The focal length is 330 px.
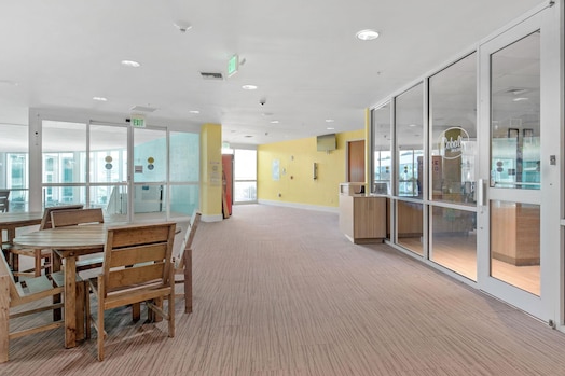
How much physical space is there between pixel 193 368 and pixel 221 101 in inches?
210

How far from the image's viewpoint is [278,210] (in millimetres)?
12369

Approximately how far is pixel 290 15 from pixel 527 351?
3.36 meters

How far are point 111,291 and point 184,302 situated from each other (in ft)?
3.05

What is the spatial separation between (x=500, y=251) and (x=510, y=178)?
0.93m

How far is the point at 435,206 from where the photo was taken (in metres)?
4.75

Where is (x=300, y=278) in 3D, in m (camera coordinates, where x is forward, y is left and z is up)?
(4.17, -0.23, -1.14)

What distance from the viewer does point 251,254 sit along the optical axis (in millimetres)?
5482

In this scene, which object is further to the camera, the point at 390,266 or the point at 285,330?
the point at 390,266

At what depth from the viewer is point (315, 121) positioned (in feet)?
29.2

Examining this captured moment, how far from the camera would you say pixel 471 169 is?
3.99 m

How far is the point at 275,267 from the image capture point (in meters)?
4.69

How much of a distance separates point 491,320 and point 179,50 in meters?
4.33

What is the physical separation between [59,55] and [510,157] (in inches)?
212

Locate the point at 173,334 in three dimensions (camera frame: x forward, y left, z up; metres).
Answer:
(2.67, 0.86, -1.16)

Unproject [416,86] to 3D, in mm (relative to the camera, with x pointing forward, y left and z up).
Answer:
(5107, -2170, 1635)

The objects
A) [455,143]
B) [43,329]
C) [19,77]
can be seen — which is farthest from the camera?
[19,77]

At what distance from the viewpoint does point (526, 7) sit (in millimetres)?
2768

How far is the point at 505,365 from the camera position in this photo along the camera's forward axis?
2.17 m

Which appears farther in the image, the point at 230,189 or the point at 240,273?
the point at 230,189

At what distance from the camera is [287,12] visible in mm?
2954

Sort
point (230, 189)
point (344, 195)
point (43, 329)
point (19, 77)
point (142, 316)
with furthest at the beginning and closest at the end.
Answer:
point (230, 189) > point (344, 195) > point (19, 77) > point (142, 316) > point (43, 329)

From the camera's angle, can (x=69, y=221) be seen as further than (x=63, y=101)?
No
